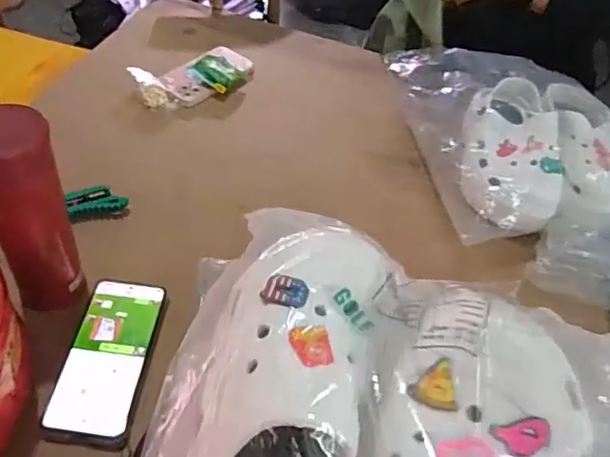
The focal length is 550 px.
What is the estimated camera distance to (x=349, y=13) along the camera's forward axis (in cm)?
250.6

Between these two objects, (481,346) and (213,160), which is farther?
(213,160)

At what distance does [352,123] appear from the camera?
85.3cm

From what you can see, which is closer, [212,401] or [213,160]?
[212,401]

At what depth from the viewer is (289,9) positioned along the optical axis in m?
2.462

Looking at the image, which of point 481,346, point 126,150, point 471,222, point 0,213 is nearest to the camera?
point 481,346

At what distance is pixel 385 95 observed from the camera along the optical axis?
86.8 cm

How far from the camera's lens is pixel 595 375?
0.309 metres

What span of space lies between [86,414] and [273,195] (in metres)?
0.429

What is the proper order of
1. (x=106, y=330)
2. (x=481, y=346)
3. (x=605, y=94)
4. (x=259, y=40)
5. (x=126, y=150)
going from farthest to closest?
(x=605, y=94) → (x=259, y=40) → (x=126, y=150) → (x=106, y=330) → (x=481, y=346)

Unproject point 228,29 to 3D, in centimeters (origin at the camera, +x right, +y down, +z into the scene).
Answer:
(-14.3, -37.3, 100.4)

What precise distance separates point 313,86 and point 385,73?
12.0 centimetres

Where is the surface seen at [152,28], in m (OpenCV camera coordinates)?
(-0.275, -0.361, 0.963)

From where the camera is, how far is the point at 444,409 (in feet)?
0.961

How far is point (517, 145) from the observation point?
0.738m

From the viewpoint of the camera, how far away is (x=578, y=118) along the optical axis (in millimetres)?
766

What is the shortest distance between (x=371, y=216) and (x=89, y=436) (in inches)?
18.51

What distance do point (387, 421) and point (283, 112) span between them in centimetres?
63.8

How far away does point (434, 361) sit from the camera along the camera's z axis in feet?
0.985

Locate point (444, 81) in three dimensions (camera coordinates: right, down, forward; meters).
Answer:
(0.213, -0.227, 0.842)

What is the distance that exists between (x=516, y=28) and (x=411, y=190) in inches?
23.58

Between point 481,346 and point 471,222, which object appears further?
point 471,222

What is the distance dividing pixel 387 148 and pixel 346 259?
20.37 inches
